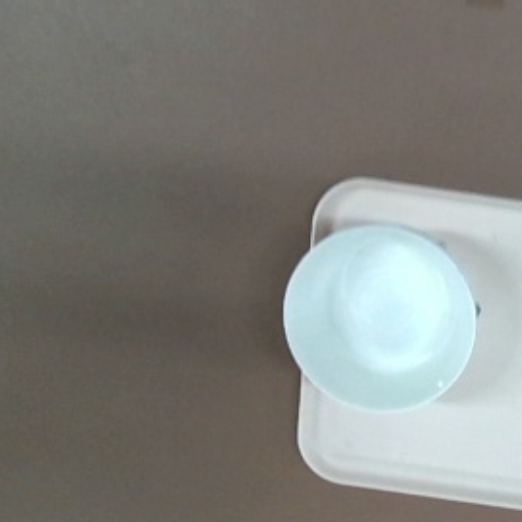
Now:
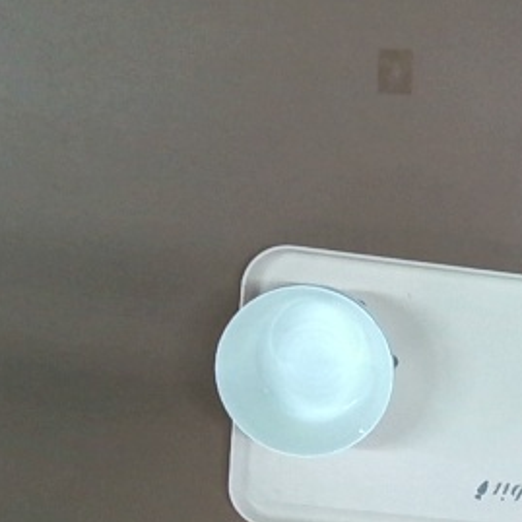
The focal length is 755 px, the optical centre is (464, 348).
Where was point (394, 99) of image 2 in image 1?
[485, 13]
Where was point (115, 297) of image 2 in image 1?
[180, 233]
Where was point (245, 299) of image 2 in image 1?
[316, 238]
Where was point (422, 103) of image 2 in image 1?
[516, 17]
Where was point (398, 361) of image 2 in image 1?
[481, 310]
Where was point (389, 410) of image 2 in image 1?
[468, 362]
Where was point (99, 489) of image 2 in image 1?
[166, 434]
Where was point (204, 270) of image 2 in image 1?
[273, 205]
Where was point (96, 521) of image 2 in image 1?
[162, 466]
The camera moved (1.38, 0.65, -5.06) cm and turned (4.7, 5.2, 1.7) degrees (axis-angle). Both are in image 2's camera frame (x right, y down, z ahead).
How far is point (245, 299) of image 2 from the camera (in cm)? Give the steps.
In image 1: (316, 238)
Lens distortion: small
Corrected for the turn = (316, 238) rotated by (-4.7, -5.2, -1.7) degrees = (243, 304)
Shift in y = 304 - 299 = 5 px, too small to triangulate
Estimated depth ≈ 55.1 cm
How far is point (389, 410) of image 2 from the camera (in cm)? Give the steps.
In image 1: (468, 362)
Lens distortion: small
Corrected for the turn = (468, 362) rotated by (-4.7, -5.2, -1.7) degrees = (400, 425)
Shift in y = 425 - 410 = 15 px
Pixels from centre = 425 - 348 = 77 px
Depth = (focal length * move down - pixels from centre * move ahead) / shift = (755 * 0.65 - 77 * (-5.06)) / 15 = (490.75 - (-389.62)) / 15 = 880.37 / 15 = 58.7 cm
